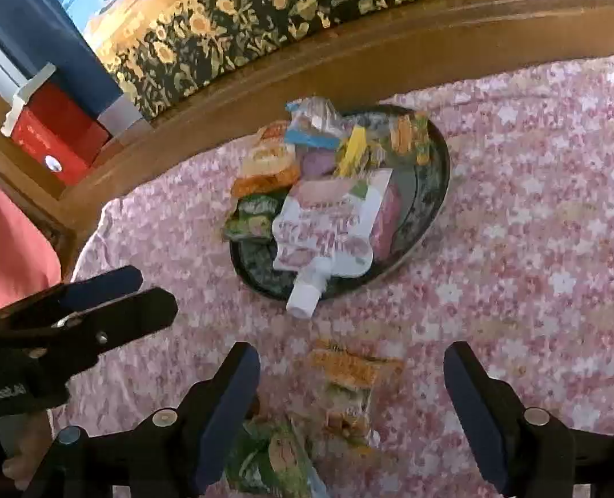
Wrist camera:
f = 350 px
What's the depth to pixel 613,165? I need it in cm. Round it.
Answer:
15
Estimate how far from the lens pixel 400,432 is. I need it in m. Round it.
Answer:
0.15
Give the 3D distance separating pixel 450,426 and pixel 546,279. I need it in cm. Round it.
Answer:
9
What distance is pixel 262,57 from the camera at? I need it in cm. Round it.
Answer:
31
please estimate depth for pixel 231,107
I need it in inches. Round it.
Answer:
13
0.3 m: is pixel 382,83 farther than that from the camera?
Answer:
no
